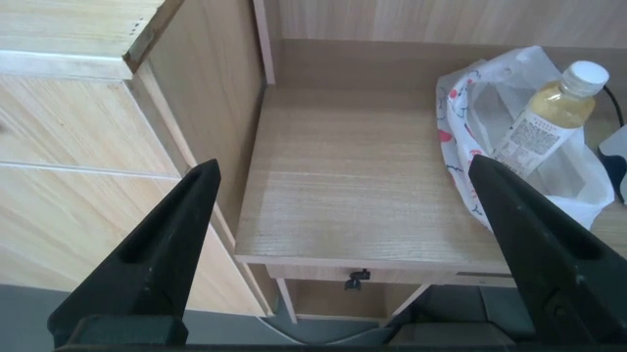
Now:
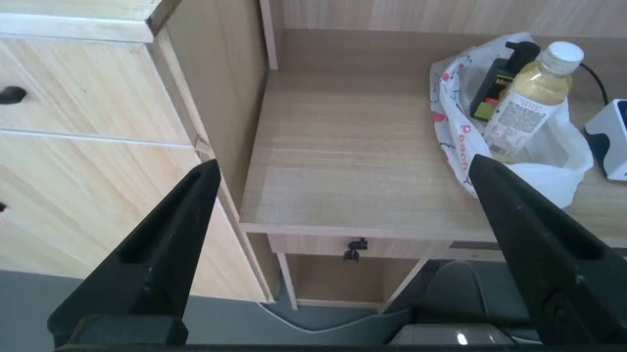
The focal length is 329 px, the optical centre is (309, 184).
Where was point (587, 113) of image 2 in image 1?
[602, 133]
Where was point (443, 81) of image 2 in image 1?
[450, 98]
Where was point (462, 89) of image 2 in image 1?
[471, 105]
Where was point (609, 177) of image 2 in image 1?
[625, 202]
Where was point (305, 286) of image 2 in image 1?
[304, 302]
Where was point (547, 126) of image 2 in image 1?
[561, 150]
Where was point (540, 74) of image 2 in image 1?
[559, 95]
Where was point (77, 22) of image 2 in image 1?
[46, 57]
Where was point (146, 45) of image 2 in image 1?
[125, 81]
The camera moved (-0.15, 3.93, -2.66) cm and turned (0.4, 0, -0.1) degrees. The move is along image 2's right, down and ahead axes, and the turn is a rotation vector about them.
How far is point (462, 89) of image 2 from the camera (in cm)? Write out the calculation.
Same point in image 1: (471, 105)
Lens distortion: small
With the camera's turn undone = (471, 105) rotated by (-0.4, 0, 0.1) degrees = (471, 108)
Parallax in y = 108 - 89 = 19 px
Pixels from centre = 108 - 184 = -76 px
Depth = (focal length × move down - pixels from centre × move ahead) / parallax = (329 × 3.93 - (-76) × (-2.66)) / 19 = (1292.97 - 202.16) / 19 = 1090.81 / 19 = 57.4 cm
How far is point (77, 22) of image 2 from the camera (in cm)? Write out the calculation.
Same point in image 1: (46, 57)
Lens distortion: small
With the camera's turn undone = (46, 57) rotated by (-0.4, 0, 0.1) degrees = (47, 59)
Parallax in y = 59 - 22 = 37 px
Pixels from centre = 59 - 184 = -125 px
Depth = (focal length × move down - pixels from centre × move ahead) / parallax = (329 × 3.93 - (-125) × (-2.66)) / 37 = (1292.97 - 332.5) / 37 = 960.47 / 37 = 26.0 cm
